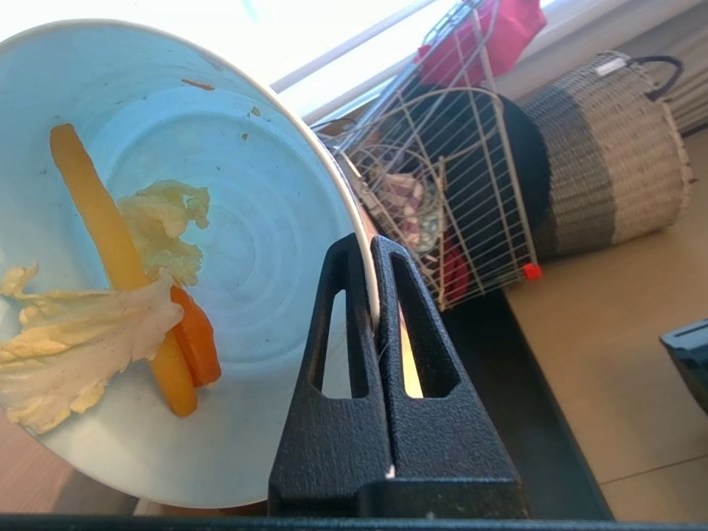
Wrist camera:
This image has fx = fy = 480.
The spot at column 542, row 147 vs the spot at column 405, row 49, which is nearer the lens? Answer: spot at column 542, row 147
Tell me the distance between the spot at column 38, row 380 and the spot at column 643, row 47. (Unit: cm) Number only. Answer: 136.7
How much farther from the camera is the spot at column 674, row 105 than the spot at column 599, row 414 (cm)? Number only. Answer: 32.0
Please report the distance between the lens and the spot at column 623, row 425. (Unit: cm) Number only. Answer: 78.3
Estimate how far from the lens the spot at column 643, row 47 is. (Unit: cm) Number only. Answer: 113.2
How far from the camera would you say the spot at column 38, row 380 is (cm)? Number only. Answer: 13.6
